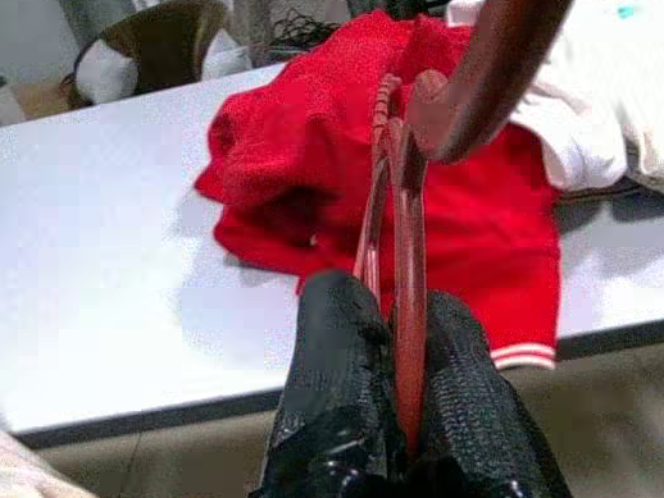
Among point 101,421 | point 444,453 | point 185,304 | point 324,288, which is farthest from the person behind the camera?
point 185,304

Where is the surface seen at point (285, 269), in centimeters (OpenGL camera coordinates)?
(-3.0, -1.3, -33.0)

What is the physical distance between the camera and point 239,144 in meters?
0.338

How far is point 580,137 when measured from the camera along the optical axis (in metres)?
0.262

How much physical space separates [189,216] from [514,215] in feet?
0.907

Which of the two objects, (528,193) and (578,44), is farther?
(578,44)

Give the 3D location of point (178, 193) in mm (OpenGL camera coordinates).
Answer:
(-142, 50, -488)

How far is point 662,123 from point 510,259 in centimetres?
12.4

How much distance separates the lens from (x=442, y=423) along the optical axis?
6.0cm

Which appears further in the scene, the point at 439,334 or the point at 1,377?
the point at 1,377

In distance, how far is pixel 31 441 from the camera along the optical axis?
0.276 m

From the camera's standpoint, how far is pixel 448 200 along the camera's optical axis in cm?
27.6

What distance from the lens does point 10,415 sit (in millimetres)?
283

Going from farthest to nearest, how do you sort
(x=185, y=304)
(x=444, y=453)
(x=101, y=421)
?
(x=185, y=304)
(x=101, y=421)
(x=444, y=453)

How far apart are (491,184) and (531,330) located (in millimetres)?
91

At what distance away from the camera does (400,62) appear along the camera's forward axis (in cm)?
35.7

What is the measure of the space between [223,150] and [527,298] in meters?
0.264

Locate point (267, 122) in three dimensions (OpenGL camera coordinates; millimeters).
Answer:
(-40, 78, -323)

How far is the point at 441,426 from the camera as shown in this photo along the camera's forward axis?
0.195 ft

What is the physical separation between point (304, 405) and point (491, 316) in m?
0.191

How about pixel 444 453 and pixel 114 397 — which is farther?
pixel 114 397

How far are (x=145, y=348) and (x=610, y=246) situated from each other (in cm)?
27.3

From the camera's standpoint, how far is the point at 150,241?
1.379 ft
